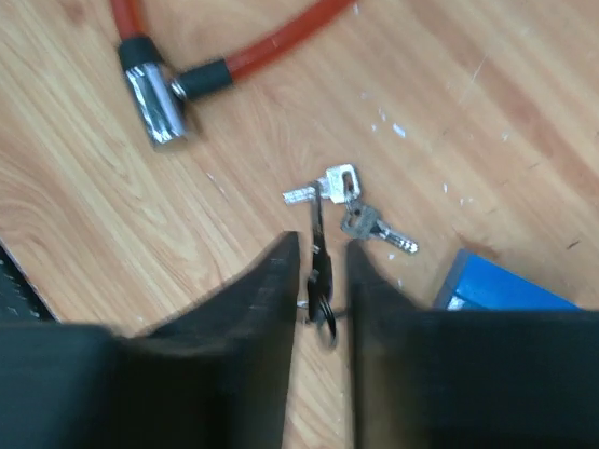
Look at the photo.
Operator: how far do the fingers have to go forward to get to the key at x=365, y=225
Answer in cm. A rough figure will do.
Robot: Along the tool axis, the key at x=365, y=225 sits beyond the tool tip by 6 centimeters.
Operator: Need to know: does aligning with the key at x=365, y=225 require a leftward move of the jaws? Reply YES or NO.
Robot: NO
